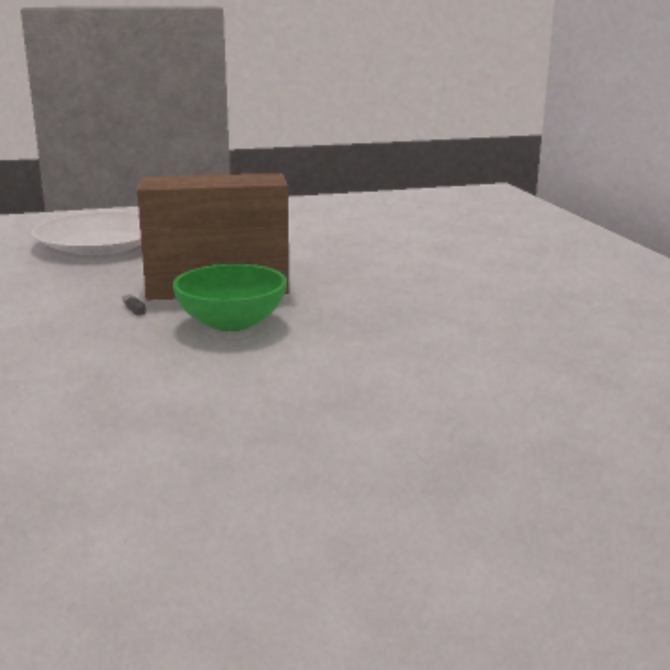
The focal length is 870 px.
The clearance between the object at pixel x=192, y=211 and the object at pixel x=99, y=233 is 2.9 inches.
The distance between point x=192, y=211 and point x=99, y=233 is 9.7 inches.
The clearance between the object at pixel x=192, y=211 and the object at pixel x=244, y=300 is 0.8 inches.
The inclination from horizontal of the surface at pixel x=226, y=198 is 89°.
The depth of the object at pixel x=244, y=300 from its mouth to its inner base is 1.1 inches.
